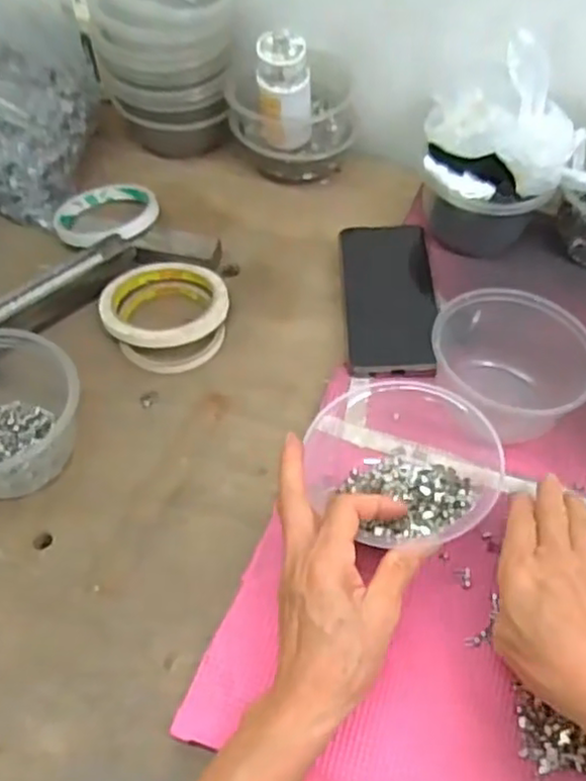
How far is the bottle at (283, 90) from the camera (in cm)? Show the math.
Endpoints: (282, 29), (286, 151)
Actual size ≈ 10.2 cm
Size in the image = √((286 - 282)² + (151 - 29)²) = 122 px
Focal length ≈ 700 px
Distance = focal length · actual size / size in the image = 700 · 10.2 / 122 = 58.5 cm
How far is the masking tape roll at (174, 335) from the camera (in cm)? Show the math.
Endpoints: (99, 314), (229, 298)
Actual size ≈ 10.4 cm
Size in the image = √((229 - 99)² + (314 - 298)²) = 131 px
Distance = focal length · actual size / size in the image = 700 · 10.4 / 131 = 55.6 cm
